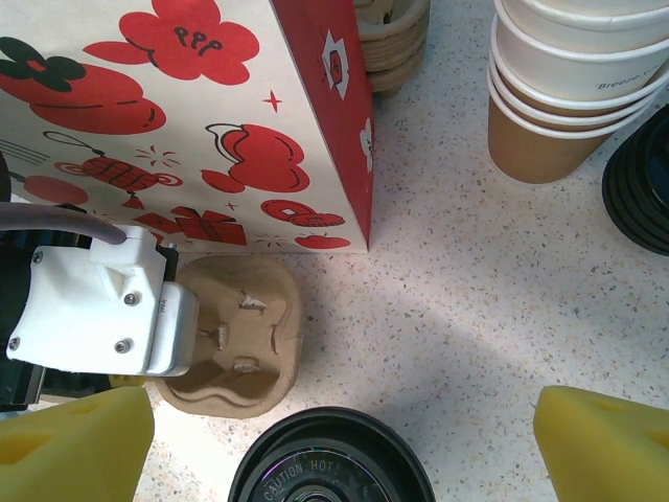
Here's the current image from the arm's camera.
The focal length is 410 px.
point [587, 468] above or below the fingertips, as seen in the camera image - Below.
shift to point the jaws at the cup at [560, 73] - Right by 4 inches, up by 3 inches.
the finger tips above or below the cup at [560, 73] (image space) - Below.
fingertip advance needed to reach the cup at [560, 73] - 5 inches.
